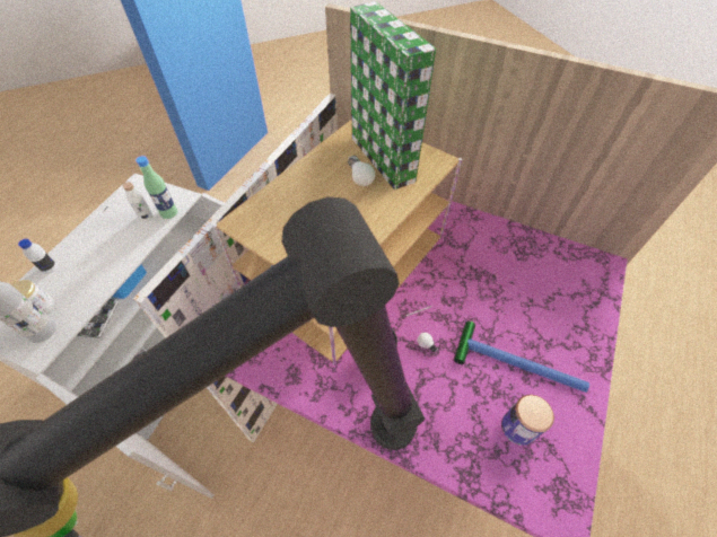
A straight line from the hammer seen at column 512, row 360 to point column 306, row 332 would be 19.5 inches long.
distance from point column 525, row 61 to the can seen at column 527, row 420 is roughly 30.1 inches
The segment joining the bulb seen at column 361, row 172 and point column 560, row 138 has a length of 20.1 inches.
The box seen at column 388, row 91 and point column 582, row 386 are 30.1 inches apart.
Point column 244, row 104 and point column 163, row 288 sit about 78.3 inches from each other.
